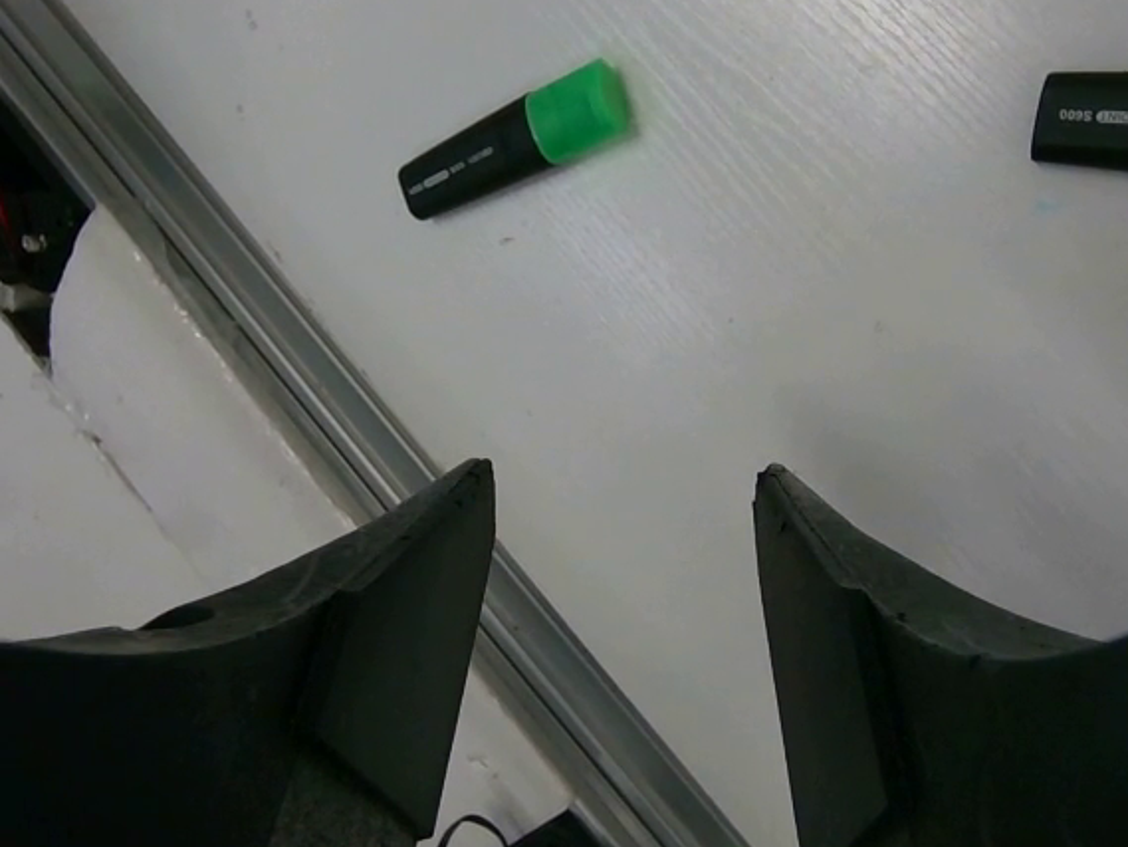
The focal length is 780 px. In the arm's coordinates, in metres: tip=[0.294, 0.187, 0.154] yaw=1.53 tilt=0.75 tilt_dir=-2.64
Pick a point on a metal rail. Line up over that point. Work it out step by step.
Metal rail: pixel (637, 792)
Spot straight below the gripper: (810, 349)
Offset right in the image ≈ -0.071 m
Offset up in the image ≈ -0.218 m
Image right, in the arm's axes = (cos(yaw), sin(yaw)) = (cos(1.53), sin(1.53)) = (0.041, 0.999)
Image up, in the arm's axes = (-sin(yaw), cos(yaw)) = (-0.999, 0.041)
Move = offset right × image right + offset up × image up = -0.071 × (0.041, 0.999) + (-0.218) × (-0.999, 0.041) = (0.215, -0.080) m
New position = tip + move = (0.294, 0.187) + (0.215, -0.080) = (0.509, 0.107) m
Length of the move = √(0.215² + (-0.080)²) = 0.229 m
Lined up to begin with (within 0.02 m)? 0.229 ≥ 0.02, so no
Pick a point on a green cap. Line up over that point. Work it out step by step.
Green cap: pixel (579, 112)
Spot straight below the gripper: (810, 349)
Offset right in the image ≈ -0.080 m
Offset up in the image ≈ 0.079 m
Image right, in the arm's axes = (cos(yaw), sin(yaw)) = (cos(1.53), sin(1.53)) = (0.041, 0.999)
Image up, in the arm's axes = (-sin(yaw), cos(yaw)) = (-0.999, 0.041)
Move = offset right × image right + offset up × image up = -0.080 × (0.041, 0.999) + 0.079 × (-0.999, 0.041) = (-0.082, -0.077) m
New position = tip + move = (0.294, 0.187) + (-0.082, -0.077) = (0.212, 0.110) m
Length of the move = √((-0.082)² + (-0.077)²) = 0.112 m
Lined up to begin with (within 0.02 m)? 0.112 ≥ 0.02, so no
